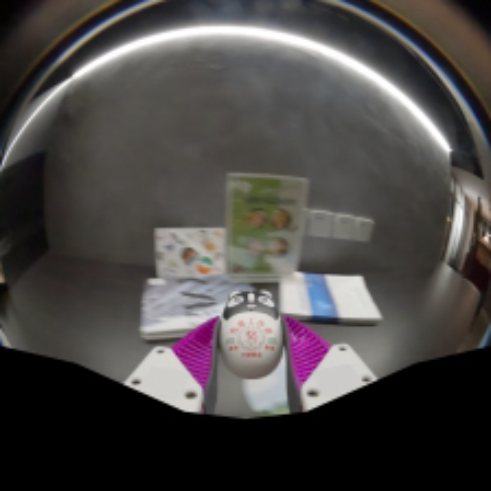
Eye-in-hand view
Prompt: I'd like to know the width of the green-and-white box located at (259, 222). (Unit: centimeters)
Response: about 21.8 cm

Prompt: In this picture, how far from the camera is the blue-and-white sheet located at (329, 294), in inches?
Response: about 20.1 in

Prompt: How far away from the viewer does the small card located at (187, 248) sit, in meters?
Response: about 0.564 m

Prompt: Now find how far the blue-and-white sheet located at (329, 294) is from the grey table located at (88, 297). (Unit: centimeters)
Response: about 70.5 cm

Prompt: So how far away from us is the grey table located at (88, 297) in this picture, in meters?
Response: about 0.388 m

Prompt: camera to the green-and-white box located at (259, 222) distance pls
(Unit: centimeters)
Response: about 52.3 cm

